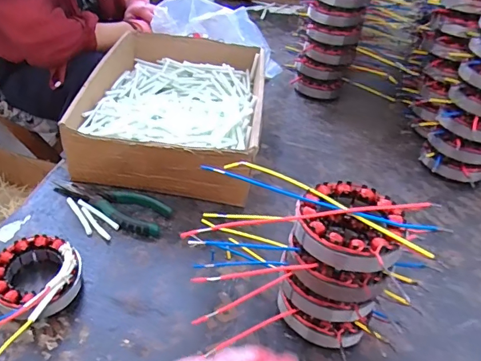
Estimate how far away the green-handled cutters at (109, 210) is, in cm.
53.6
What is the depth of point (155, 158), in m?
0.615
